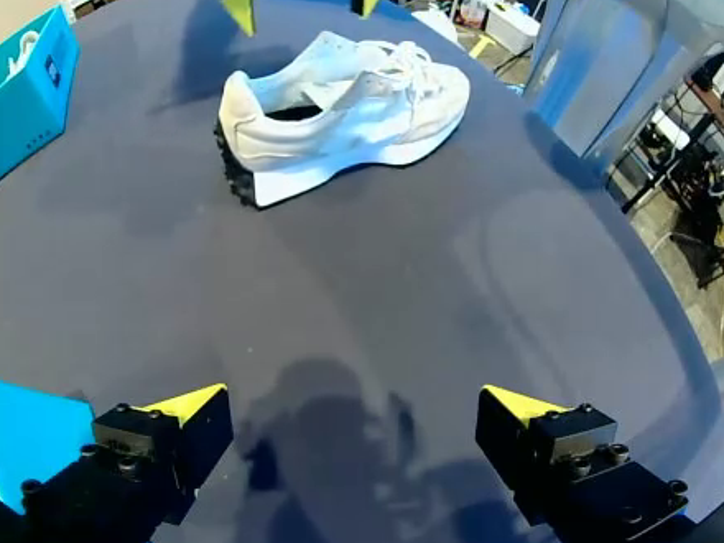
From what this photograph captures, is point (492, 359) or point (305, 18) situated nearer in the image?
point (492, 359)

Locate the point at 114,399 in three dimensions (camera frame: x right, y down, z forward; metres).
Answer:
(-0.215, 0.114, 0.233)

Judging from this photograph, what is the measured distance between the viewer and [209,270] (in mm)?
291

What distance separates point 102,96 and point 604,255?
2.447 ft

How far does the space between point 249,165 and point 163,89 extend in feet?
0.899

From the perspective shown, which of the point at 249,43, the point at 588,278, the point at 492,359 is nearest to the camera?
the point at 492,359

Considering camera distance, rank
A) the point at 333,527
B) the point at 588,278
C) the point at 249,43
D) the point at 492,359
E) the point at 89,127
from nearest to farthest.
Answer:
the point at 333,527, the point at 492,359, the point at 588,278, the point at 89,127, the point at 249,43

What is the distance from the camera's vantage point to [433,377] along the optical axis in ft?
0.891

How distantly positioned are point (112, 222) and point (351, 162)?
26.5cm

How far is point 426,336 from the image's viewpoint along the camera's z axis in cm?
28.5

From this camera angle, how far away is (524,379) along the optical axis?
10.88 inches

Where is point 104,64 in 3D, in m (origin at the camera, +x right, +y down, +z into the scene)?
(-0.476, -0.378, 0.424)

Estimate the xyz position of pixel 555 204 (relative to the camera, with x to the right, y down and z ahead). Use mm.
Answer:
(228, -76, 359)

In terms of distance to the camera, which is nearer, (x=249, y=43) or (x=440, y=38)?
(x=249, y=43)

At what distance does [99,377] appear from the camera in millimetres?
238

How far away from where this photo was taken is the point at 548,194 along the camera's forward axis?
1.193 feet

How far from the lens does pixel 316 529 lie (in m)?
0.213

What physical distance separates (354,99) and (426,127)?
0.317 feet

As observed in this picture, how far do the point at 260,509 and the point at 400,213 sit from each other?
0.291 meters

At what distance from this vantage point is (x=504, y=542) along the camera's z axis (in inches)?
8.39

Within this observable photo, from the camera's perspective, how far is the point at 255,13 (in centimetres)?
49.6

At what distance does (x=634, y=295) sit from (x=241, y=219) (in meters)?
0.447

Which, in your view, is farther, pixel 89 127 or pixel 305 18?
pixel 305 18
